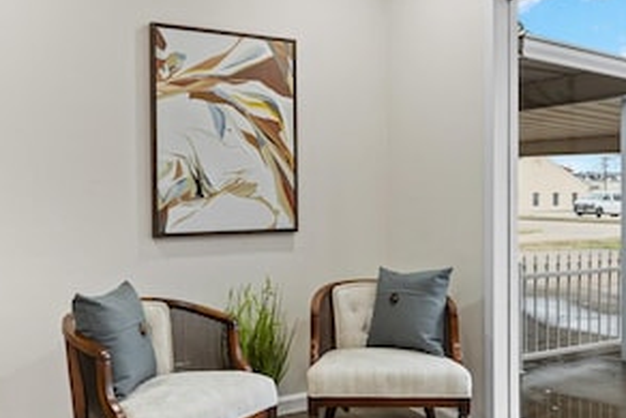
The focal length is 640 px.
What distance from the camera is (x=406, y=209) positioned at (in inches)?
148

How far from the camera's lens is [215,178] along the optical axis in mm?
3365

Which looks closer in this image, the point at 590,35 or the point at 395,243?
the point at 590,35

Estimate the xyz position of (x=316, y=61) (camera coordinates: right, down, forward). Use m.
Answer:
(0.02, -0.85, 3.64)

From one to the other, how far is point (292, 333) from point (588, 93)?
2.12m

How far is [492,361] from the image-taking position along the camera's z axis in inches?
125

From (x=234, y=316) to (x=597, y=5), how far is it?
234 cm

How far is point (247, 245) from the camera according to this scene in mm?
3513

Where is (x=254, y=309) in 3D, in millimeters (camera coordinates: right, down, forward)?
(-317, 538, 3508)

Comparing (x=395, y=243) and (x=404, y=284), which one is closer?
(x=404, y=284)

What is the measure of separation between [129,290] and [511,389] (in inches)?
74.5

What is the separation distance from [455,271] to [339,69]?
52.4 inches

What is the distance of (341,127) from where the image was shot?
375 centimetres

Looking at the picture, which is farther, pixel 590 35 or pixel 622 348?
pixel 622 348

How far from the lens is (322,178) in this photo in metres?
3.70

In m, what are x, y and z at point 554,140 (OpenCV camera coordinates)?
(1.29, -0.37, 3.40)

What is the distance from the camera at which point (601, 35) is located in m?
2.98

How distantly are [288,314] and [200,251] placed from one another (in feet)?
2.08

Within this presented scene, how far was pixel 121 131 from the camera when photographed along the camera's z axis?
3162mm

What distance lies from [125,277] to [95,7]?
1326 mm

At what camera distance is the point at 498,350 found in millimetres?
3176
